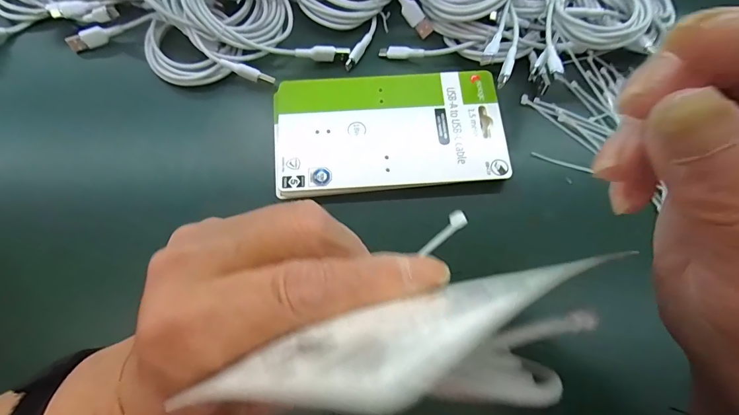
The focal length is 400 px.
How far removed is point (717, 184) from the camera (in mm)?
104

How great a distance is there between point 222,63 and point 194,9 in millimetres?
46

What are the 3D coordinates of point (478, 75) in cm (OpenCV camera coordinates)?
(9.0, -11.0, 33.5)

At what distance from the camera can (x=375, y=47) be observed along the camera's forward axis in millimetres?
357

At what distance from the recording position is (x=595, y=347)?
26.2 cm

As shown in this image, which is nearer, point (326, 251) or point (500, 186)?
point (326, 251)

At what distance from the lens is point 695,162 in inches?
4.14

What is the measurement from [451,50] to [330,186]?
15.9cm

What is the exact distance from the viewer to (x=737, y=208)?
0.339 ft

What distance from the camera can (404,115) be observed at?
32.5cm

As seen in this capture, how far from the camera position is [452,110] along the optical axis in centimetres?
32.5

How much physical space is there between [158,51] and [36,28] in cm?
12.5

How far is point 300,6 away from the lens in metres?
0.35

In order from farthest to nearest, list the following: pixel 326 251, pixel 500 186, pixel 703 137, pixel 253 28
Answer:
pixel 253 28, pixel 500 186, pixel 326 251, pixel 703 137

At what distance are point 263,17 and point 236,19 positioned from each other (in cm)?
2.3

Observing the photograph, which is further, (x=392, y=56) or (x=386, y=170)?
(x=392, y=56)

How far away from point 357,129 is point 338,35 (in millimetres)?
103

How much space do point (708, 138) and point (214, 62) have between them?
334 mm

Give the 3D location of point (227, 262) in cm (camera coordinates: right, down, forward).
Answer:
(-4.8, 1.9, 13.6)

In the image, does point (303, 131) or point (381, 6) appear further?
point (381, 6)

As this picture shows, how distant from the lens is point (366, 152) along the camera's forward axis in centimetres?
31.5

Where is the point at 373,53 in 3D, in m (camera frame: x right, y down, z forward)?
(0.004, -0.135, 0.355)

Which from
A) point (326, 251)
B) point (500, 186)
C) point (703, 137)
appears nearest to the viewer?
point (703, 137)
